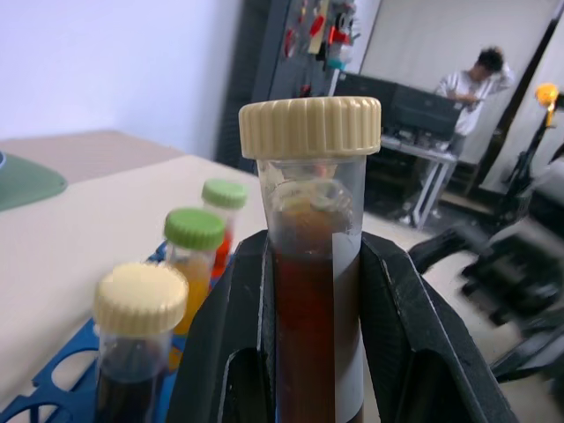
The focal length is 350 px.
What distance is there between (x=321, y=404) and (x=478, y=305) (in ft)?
0.687

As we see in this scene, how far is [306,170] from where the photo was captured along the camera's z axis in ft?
0.246

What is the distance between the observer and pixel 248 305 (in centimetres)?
6.4

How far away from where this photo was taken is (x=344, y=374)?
86 mm

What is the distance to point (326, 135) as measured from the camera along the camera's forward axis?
7.1cm

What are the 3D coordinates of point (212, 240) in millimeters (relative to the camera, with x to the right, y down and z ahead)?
(-41, 16, 205)

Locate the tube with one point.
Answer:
(310, 291)

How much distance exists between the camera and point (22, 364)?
219 mm

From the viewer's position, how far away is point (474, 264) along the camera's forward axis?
0.815ft

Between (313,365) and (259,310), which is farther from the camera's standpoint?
(313,365)

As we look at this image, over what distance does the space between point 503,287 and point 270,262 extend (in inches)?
8.61

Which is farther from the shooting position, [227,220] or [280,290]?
[227,220]

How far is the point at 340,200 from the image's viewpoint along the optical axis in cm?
7.7

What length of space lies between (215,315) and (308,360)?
3.2 centimetres

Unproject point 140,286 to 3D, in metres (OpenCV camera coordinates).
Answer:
(-0.056, 0.029, 0.138)

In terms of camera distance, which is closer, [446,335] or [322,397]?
[446,335]

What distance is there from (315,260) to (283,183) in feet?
0.061

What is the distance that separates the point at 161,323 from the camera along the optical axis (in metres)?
0.136
